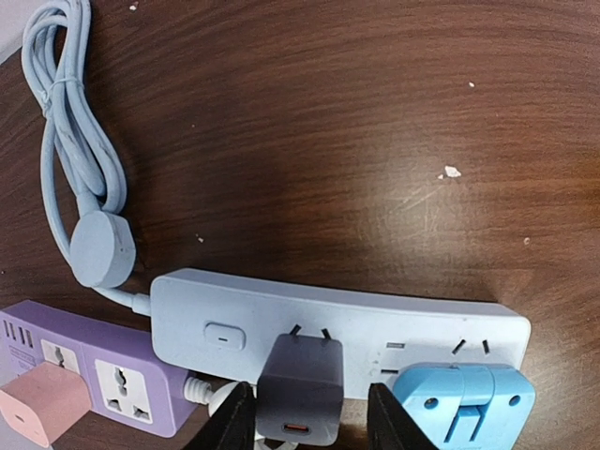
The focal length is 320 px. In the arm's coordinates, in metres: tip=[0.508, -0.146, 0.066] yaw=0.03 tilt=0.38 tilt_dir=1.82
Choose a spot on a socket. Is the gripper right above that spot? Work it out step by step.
Socket: pixel (388, 333)
Where the gripper would land: (311, 398)
Offset right in the image ≈ 0.028 m
Offset up in the image ≈ 0.012 m
Image right, in the arm's axes = (cos(yaw), sin(yaw)) = (cos(0.03), sin(0.03)) = (1.000, 0.030)
Image up, in the arm's axes = (-sin(yaw), cos(yaw)) = (-0.030, 1.000)
Move = offset right × image right + offset up × image up = 0.028 × (1.000, 0.030) + 0.012 × (-0.030, 1.000) = (0.028, 0.013) m
New position = tip + move = (0.508, -0.146) + (0.028, 0.013) = (0.536, -0.133) m
Length of the move = √(0.028² + 0.013²) = 0.031 m
Lined up (within 0.02 m)? 0.031 ≥ 0.02, so no
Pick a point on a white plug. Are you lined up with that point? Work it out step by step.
White plug: pixel (103, 246)
Where the gripper would land: (311, 398)
Offset right in the image ≈ -0.096 m
Offset up in the image ≈ 0.046 m
Image right, in the arm's axes = (cos(yaw), sin(yaw)) = (cos(0.03), sin(0.03)) = (1.000, 0.030)
Image up, in the arm's axes = (-sin(yaw), cos(yaw)) = (-0.030, 1.000)
Move = offset right × image right + offset up × image up = -0.096 × (1.000, 0.030) + 0.046 × (-0.030, 1.000) = (-0.097, 0.043) m
New position = tip + move = (0.508, -0.146) + (-0.097, 0.043) = (0.411, -0.103) m
Length of the move = √((-0.097)² + 0.043²) = 0.106 m
Lined up (within 0.02 m)? 0.106 ≥ 0.02, so no
